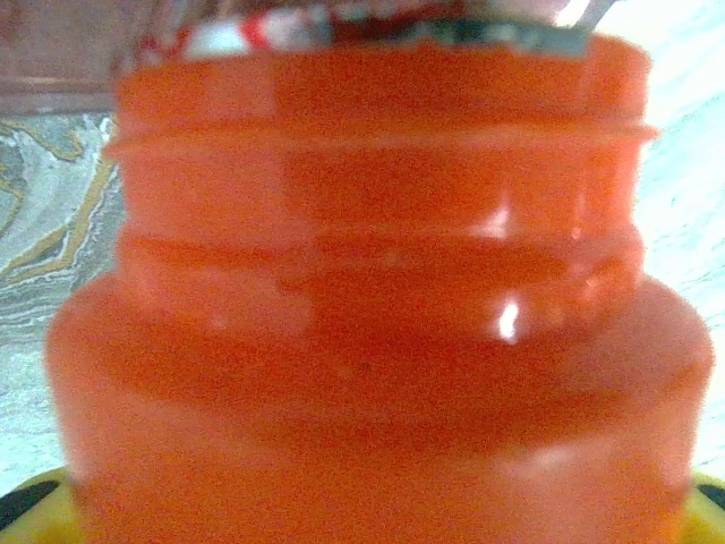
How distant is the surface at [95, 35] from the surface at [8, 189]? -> 33 millimeters.
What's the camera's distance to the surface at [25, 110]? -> 69 millimeters.
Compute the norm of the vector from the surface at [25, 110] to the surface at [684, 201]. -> 130 millimeters.
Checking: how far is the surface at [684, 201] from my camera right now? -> 100 millimeters.
